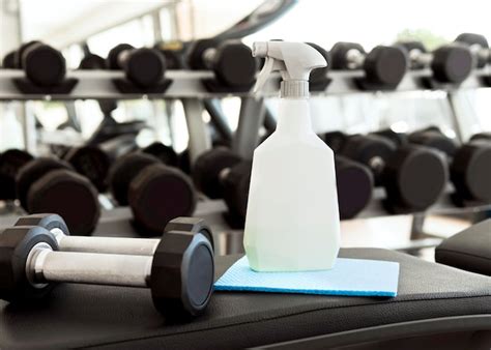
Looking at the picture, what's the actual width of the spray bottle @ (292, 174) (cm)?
9.4

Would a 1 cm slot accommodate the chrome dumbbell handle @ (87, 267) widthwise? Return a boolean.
False

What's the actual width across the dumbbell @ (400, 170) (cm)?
16.3

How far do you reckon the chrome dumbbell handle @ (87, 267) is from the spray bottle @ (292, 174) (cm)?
25.8

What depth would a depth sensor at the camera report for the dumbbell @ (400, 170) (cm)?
252.3

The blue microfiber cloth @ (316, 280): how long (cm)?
20.1

